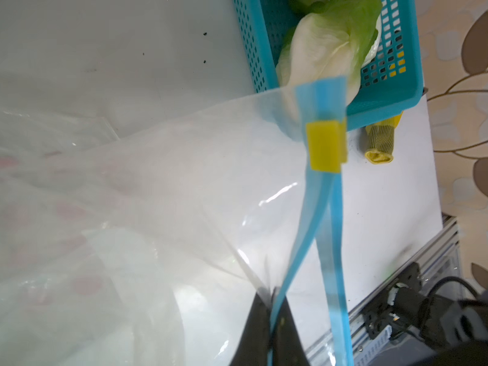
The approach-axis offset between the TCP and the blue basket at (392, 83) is 28.9 cm.
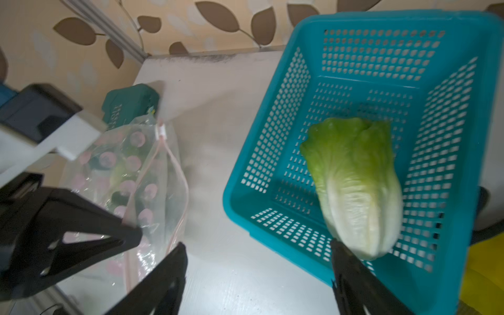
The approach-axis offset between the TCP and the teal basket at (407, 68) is 26.5 cm.
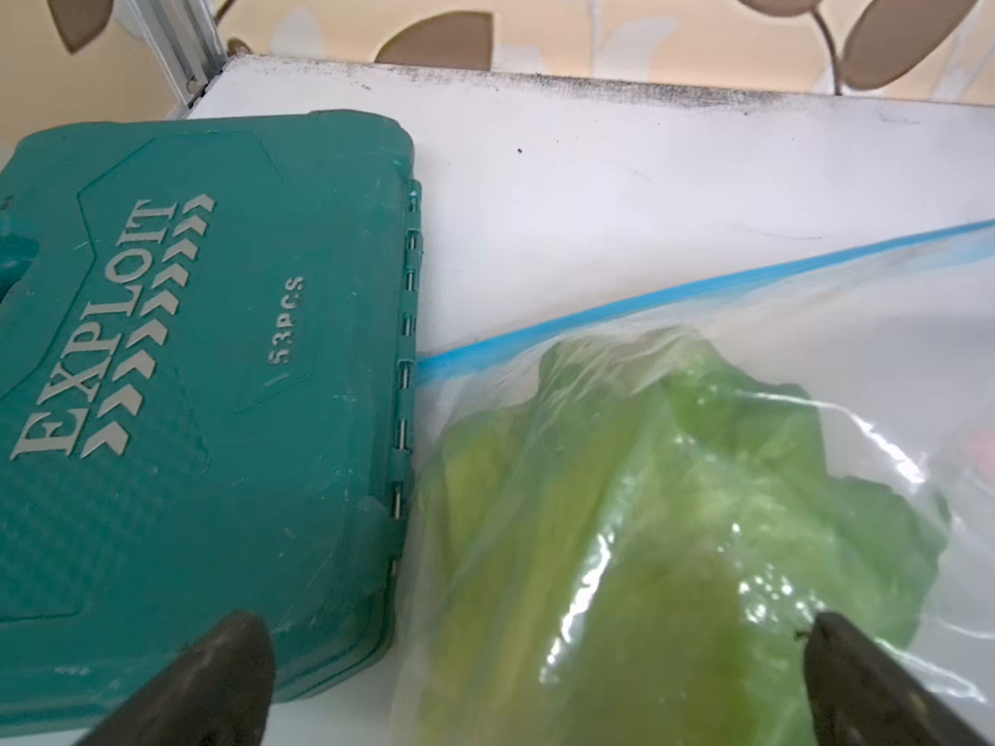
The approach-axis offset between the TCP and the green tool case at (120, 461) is 7.3 cm.
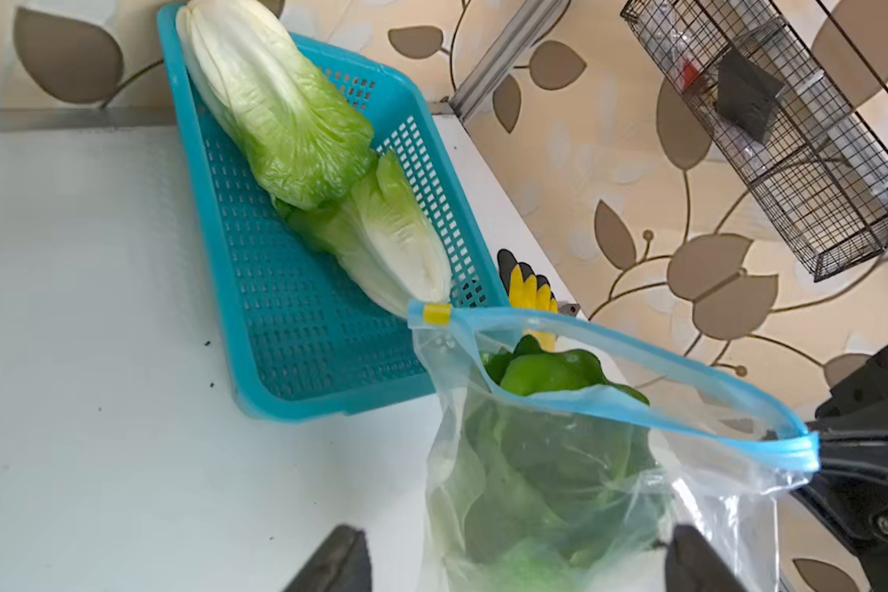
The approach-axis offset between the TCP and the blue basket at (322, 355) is 32.3 cm.
